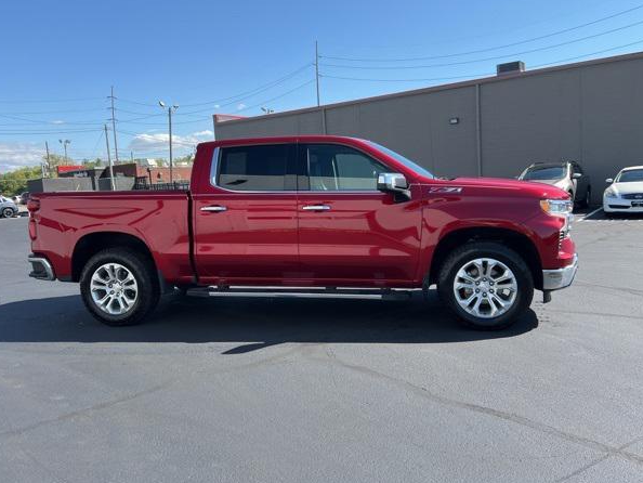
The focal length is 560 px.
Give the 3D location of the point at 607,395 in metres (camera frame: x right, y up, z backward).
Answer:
(2.00, -1.08, -3.91)

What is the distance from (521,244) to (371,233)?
1.52 metres

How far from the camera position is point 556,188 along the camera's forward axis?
550 cm

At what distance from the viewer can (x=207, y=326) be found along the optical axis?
6.07 meters

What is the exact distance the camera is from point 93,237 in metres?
6.22

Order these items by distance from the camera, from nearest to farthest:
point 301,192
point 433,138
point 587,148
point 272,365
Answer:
point 272,365 < point 301,192 < point 587,148 < point 433,138

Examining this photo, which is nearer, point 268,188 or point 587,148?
point 268,188

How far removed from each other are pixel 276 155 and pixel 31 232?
2.98m

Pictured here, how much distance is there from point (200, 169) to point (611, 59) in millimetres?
18522

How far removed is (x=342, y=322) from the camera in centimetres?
603

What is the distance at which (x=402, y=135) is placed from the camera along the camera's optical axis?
2589cm

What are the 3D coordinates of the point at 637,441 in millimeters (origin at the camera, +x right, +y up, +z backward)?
(1849, -1170, -3279)

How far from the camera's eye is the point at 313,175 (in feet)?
18.9

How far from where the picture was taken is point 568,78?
20.5 metres

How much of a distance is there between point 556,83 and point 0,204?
38454mm

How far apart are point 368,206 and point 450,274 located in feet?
3.44

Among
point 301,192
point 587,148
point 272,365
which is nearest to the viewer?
point 272,365

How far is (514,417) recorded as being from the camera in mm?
3628

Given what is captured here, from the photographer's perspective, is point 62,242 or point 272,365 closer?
point 272,365

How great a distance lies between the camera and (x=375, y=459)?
10.4 feet

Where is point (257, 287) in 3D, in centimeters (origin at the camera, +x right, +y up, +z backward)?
(-68, -48, -584)

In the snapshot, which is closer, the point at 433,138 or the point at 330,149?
the point at 330,149

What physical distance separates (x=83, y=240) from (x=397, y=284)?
3.49 m
